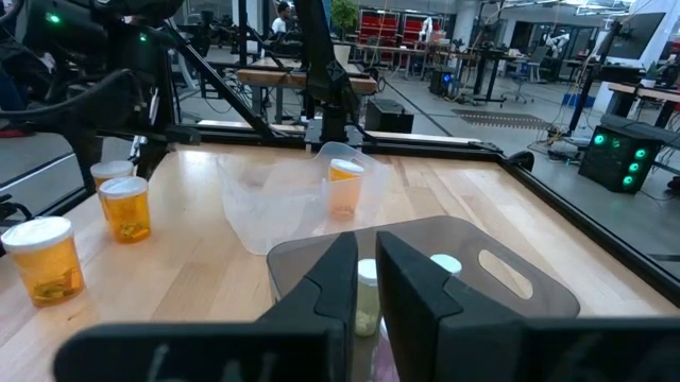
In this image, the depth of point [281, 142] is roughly 0.75 m.
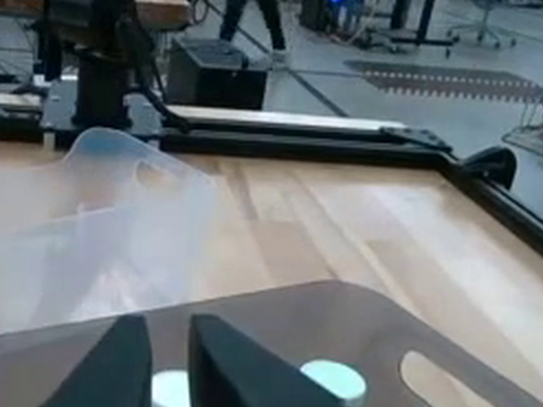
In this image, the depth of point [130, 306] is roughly 0.44 m.
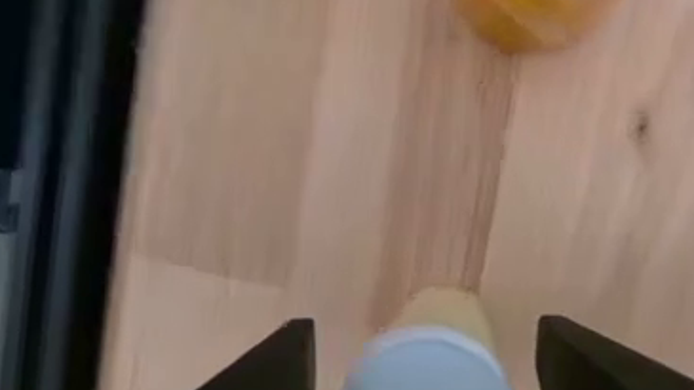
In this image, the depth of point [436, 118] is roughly 0.15 m.
